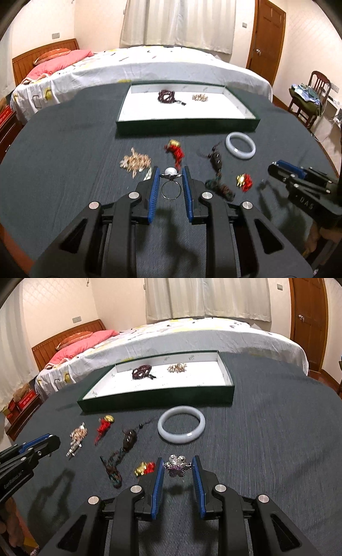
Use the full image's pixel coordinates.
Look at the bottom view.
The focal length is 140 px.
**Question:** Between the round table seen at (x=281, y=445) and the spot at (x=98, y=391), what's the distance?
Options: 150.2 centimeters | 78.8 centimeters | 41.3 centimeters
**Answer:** 41.3 centimeters

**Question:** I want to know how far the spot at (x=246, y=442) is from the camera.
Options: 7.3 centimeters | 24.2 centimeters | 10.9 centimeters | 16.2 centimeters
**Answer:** 16.2 centimeters

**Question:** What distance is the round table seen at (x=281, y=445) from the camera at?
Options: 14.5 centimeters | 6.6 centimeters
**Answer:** 14.5 centimeters

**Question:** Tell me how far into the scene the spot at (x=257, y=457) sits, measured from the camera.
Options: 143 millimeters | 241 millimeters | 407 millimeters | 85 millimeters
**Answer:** 143 millimeters

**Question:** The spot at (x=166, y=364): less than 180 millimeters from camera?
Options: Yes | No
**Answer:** No

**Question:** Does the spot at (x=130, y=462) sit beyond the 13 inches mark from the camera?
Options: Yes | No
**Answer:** No

